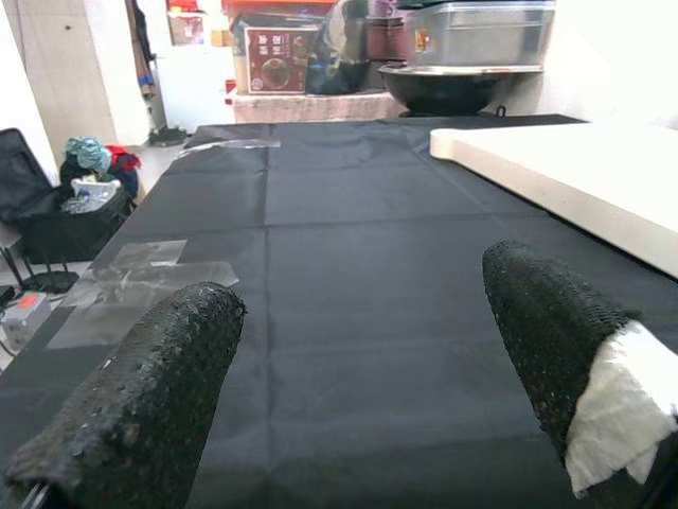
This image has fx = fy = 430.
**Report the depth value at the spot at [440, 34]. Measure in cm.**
Depth: 101.4 cm.

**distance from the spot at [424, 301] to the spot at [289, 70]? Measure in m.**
I get 1.218 m.

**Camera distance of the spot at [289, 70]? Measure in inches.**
That's 51.9 in.

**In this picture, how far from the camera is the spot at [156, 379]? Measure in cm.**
6.4 cm from the camera.

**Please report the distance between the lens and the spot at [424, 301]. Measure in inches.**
It's about 10.7 in away.

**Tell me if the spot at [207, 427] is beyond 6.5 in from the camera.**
no

